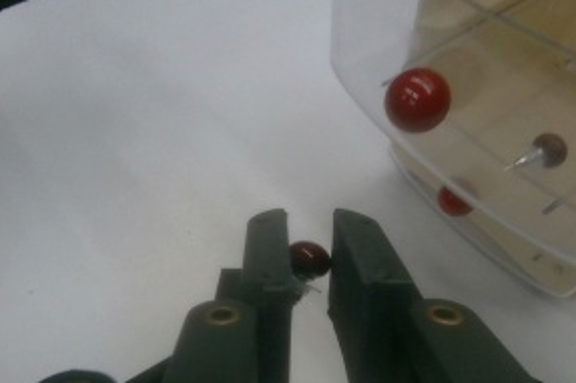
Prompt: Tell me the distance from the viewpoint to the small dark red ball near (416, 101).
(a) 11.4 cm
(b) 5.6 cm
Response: a

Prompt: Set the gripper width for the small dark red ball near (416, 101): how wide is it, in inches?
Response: 0.6 in.

